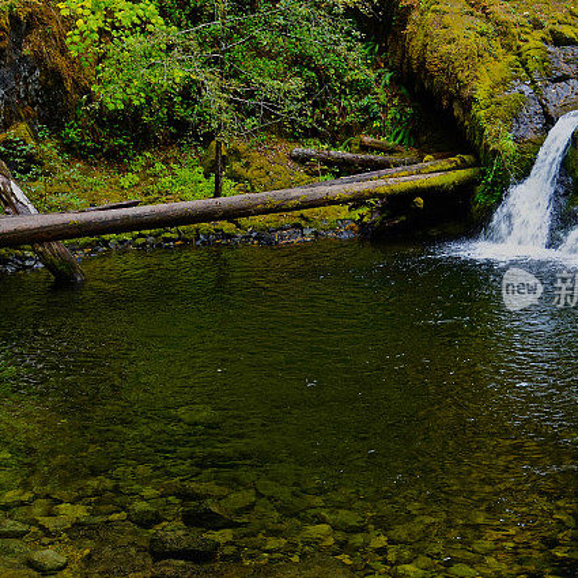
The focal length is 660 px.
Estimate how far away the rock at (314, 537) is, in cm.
397.3
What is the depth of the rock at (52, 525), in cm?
413.7
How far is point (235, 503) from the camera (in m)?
4.363
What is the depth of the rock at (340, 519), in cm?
411.3
